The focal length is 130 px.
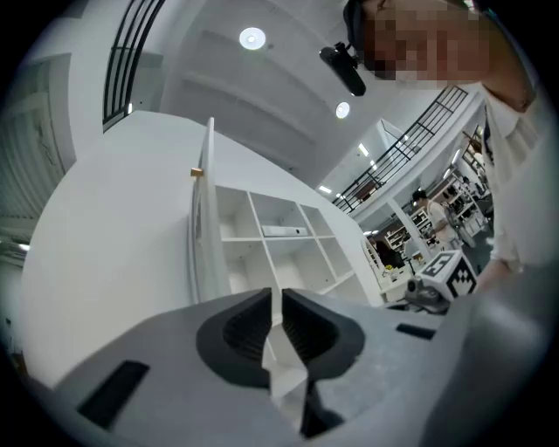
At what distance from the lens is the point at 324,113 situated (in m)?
4.021

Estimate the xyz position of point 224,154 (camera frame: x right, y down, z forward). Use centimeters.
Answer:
(-60.0, -77.7, 130.7)

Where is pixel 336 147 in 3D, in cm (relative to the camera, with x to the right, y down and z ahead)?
(256.0, -336.3, 502.0)

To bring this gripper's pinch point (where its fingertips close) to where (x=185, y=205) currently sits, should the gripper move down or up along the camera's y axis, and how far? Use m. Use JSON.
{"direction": "up", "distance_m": 0.170}

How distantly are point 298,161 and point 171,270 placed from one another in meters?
6.214

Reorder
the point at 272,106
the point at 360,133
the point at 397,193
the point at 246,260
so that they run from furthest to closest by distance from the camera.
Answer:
the point at 360,133 > the point at 272,106 > the point at 397,193 > the point at 246,260

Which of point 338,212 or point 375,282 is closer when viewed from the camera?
point 375,282

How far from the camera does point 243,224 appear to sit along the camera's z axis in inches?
28.64

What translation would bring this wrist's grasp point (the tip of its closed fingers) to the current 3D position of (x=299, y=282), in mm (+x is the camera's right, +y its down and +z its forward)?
(133, 335, 727)

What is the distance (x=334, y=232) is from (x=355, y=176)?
20.951 ft

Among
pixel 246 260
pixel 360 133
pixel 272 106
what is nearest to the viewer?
pixel 246 260

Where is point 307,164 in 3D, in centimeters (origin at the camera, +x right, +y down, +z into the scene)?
(139.6, -282.9, 579.7)

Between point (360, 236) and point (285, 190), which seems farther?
point (360, 236)

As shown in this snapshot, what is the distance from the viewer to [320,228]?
1098 millimetres

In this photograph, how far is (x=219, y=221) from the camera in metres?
0.768

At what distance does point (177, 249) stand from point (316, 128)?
19.764 ft

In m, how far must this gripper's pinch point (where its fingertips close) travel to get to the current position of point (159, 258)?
0.668

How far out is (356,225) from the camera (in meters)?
2.549

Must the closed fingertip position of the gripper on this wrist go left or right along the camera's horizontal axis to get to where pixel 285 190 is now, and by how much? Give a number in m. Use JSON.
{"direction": "right", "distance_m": 0.077}

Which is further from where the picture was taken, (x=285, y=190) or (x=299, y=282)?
(x=285, y=190)

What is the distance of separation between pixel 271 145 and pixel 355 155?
12.889 feet

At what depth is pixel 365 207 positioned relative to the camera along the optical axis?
3948mm

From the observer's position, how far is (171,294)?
42.7 cm

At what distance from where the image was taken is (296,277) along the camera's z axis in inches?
33.60

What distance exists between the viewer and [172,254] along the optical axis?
0.521 meters

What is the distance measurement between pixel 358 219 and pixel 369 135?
13.107 ft

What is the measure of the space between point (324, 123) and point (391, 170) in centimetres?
314.7
